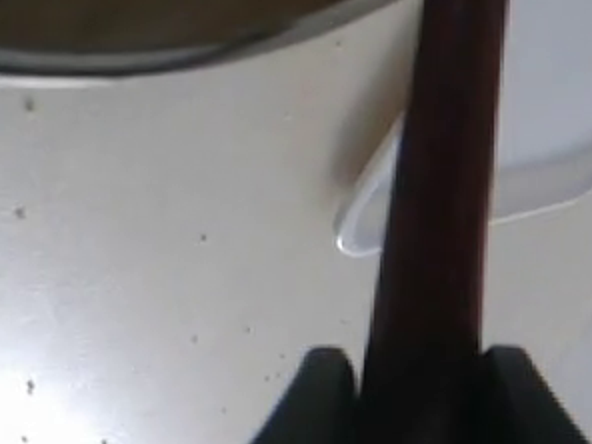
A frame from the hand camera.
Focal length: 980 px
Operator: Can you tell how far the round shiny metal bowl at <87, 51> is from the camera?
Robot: 9.6 centimeters.
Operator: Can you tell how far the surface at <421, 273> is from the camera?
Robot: 10.6 centimeters.
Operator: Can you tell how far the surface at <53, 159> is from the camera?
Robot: 21.4 centimeters.
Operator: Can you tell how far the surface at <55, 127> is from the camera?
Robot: 20.6 centimeters.
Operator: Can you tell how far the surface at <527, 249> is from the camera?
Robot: 48.9 centimeters.
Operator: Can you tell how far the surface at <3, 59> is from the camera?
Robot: 9.0 centimeters.
